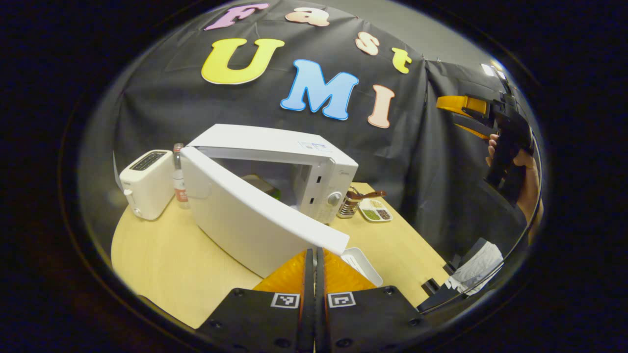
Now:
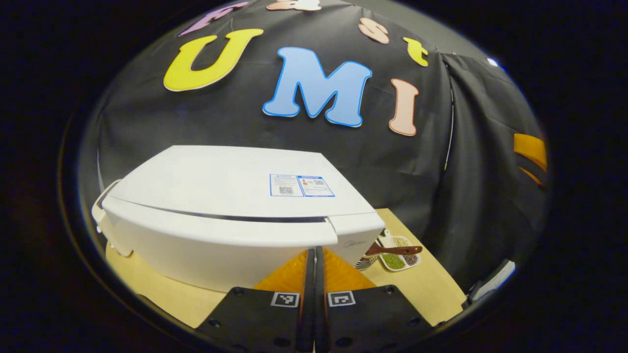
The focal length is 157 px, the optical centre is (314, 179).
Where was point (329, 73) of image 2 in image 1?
[328, 81]
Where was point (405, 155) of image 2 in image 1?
[380, 142]
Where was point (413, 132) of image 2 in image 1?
[387, 125]
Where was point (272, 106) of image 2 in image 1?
[287, 102]
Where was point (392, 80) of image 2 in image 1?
[374, 86]
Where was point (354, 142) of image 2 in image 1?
[341, 131]
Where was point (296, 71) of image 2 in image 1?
[305, 79]
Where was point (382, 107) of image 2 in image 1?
[364, 106]
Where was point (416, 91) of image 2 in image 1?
[392, 94]
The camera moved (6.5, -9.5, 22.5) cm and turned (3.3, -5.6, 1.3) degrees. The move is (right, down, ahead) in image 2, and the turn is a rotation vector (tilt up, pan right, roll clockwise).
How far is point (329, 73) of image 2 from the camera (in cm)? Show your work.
Match in image 1: (328, 81)
Lens distortion: too large to triangulate
Depth ≈ 42.8 cm
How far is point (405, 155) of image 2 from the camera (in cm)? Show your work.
Match in image 1: (380, 142)
Lens distortion: too large to triangulate
Depth ≈ 63.3 cm
